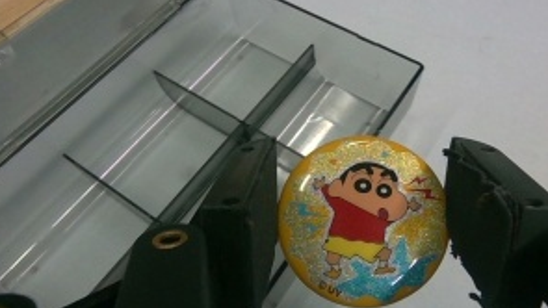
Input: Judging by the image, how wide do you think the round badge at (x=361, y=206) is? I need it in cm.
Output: approximately 3.7 centimeters
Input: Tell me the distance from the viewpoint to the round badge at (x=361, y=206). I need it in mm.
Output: approximately 89 millimeters
